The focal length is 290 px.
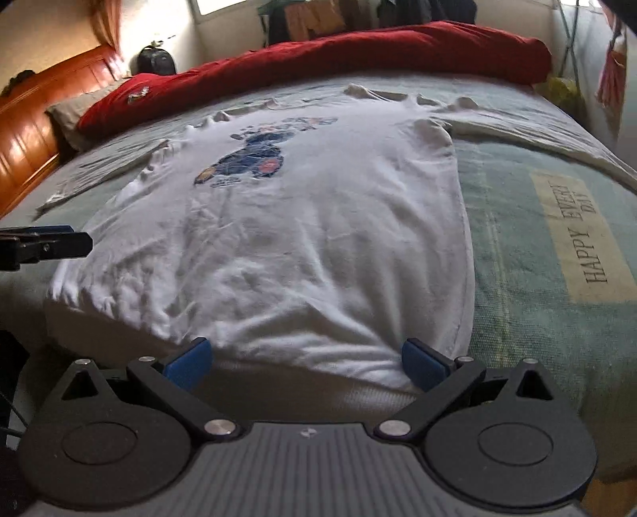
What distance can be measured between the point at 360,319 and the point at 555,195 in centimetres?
21.8

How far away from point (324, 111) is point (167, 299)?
1.103 feet

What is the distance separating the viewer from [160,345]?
0.169 meters

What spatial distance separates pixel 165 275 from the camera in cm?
20.4

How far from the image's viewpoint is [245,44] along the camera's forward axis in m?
1.961

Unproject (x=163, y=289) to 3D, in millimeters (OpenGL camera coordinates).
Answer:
(-103, -12, -195)

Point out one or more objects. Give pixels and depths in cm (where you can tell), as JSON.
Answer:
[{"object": "wooden headboard", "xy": [32, 131]}, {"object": "pale green blanket", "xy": [530, 254], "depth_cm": 15.7}]

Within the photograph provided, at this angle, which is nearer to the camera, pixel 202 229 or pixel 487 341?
pixel 487 341

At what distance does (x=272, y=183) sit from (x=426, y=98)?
320 mm

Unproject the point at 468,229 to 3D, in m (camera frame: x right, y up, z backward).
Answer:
(0.109, 0.030, -0.179)

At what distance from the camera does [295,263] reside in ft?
0.619

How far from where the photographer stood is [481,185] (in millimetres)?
212

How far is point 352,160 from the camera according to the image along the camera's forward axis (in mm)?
262

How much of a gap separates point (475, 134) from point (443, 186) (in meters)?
0.148

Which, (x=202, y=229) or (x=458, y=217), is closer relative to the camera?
(x=458, y=217)

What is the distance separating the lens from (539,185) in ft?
0.660

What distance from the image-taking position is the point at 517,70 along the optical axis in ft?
1.657

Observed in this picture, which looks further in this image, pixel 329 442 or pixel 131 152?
pixel 131 152
